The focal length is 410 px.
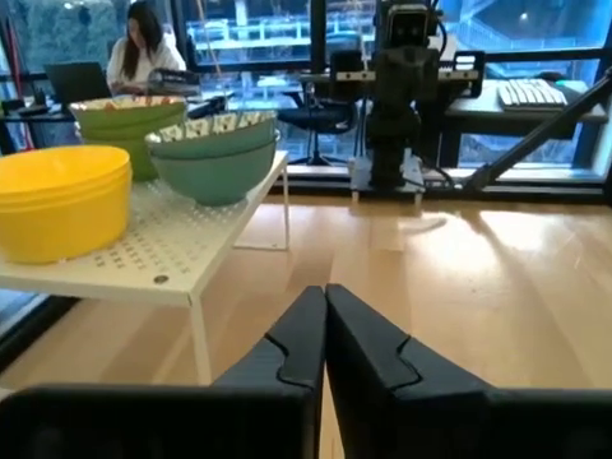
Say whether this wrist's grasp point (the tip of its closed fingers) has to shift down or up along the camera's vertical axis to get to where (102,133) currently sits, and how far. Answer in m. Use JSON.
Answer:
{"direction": "up", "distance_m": 0.111}

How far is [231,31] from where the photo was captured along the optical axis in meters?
2.974

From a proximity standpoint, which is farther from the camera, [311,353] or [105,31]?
[105,31]

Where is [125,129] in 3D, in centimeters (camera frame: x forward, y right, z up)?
(37.9, -17.1, 9.4)

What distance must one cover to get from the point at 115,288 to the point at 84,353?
7.43 inches

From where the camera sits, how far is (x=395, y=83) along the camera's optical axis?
523mm

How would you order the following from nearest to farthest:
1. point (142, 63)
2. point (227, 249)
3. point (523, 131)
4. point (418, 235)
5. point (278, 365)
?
point (278, 365) < point (227, 249) < point (418, 235) < point (523, 131) < point (142, 63)

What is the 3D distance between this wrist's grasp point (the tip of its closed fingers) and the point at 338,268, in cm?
42.8

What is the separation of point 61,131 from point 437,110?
282.0 centimetres

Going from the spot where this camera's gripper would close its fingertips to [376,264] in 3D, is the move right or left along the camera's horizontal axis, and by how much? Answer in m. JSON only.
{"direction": "right", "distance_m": 0.088}

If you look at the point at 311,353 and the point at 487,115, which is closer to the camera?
the point at 311,353

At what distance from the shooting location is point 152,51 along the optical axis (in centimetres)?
240.1

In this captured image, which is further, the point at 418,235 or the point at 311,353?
the point at 418,235

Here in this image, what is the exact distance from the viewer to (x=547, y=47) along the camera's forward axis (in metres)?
2.837

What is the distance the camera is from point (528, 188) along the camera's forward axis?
720mm

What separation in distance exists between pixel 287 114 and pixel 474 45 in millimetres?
1352

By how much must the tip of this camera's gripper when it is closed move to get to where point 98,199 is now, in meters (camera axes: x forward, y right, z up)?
(0.161, -0.144, 0.041)

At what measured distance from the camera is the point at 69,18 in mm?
2974

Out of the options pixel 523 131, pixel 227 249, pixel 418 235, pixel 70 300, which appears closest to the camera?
pixel 227 249

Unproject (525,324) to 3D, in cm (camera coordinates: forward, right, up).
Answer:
(43.3, 22.3, -9.7)

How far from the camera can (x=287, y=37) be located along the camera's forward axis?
2.966 m

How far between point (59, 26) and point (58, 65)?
4.518 ft

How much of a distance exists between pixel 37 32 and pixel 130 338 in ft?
11.806

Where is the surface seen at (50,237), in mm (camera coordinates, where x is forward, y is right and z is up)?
(262, -170, -6)

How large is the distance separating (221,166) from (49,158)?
0.485ft

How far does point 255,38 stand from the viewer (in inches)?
117.52

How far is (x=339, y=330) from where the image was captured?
7.9 cm
